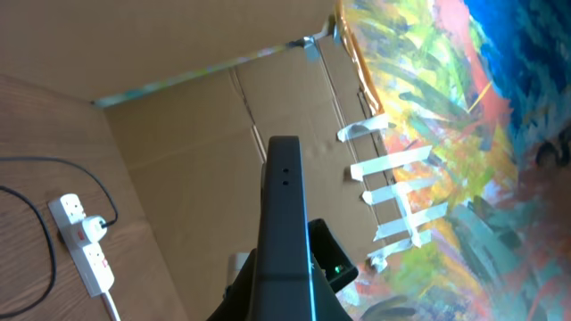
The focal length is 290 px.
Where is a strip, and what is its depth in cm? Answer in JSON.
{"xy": [363, 127], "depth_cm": 102.5}
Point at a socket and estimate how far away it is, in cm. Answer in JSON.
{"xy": [94, 268], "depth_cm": 55.8}
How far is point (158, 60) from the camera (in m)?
0.741
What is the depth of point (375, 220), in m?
1.043
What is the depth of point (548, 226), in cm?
114.8
